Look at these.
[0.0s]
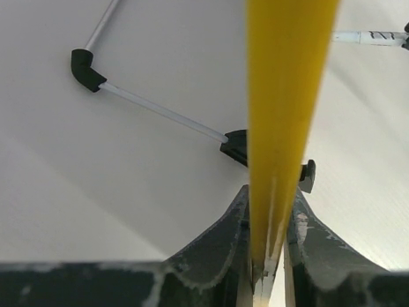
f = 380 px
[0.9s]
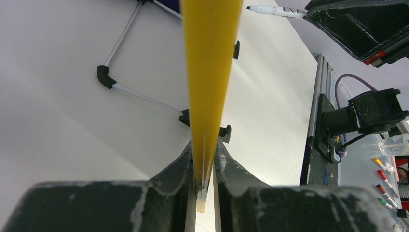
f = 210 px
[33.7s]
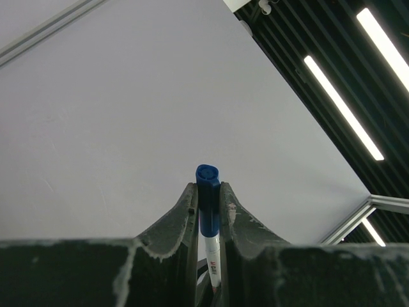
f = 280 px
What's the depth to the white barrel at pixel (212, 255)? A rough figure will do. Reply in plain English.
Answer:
Around 17 centimetres.
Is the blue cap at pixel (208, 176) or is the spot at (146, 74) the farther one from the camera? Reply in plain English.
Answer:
Looks like the spot at (146, 74).
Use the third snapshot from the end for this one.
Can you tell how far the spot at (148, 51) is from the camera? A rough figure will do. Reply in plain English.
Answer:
Estimated at 26 centimetres.
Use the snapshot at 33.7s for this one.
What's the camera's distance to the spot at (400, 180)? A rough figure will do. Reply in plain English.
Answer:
Looks like 224 centimetres.
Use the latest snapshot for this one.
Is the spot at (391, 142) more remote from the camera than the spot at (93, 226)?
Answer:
Yes.
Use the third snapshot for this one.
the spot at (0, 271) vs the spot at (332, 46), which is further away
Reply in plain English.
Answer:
The spot at (332, 46) is the more distant one.
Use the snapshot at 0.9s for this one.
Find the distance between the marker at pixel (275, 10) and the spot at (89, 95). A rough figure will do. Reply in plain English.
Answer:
Looks like 22 centimetres.
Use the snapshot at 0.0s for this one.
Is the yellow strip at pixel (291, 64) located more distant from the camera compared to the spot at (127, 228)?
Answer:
No.
